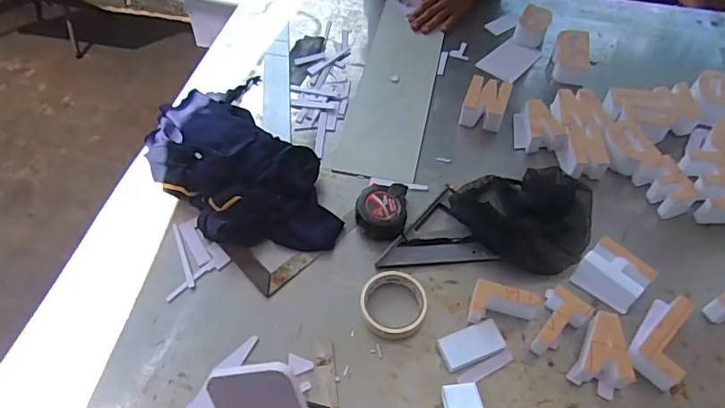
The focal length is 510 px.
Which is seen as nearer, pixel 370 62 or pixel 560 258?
pixel 560 258

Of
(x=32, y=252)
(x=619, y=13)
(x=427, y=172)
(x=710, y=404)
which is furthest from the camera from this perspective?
(x=32, y=252)

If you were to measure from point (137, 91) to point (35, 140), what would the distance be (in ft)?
1.44

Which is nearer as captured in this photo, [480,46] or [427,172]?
[427,172]

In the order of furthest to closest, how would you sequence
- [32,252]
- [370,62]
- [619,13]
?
[32,252] > [619,13] > [370,62]

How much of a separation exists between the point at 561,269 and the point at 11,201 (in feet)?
6.12

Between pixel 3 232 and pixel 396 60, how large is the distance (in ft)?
4.96

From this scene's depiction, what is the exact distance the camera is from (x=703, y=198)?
780 millimetres

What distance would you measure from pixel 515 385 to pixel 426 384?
112 mm

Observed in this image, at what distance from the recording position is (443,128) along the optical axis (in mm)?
924

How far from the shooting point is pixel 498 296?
67.5 centimetres

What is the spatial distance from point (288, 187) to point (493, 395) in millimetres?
414

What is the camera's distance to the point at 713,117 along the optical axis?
922 mm

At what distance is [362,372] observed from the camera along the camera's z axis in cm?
66.5

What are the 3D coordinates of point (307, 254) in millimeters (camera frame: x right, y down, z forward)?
(-84, 77, 773)

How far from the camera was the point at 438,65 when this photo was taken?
1018 millimetres

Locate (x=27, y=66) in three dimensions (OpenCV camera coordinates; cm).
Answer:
(-148.7, -61.0, 224.8)

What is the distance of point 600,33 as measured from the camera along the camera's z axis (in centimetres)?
107.6

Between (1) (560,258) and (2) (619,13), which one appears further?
(2) (619,13)

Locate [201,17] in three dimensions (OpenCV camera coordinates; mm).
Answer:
(-707, -822, 2231)

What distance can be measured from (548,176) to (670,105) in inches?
10.45

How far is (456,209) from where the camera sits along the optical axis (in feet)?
2.56

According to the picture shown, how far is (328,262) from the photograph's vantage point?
2.483 feet
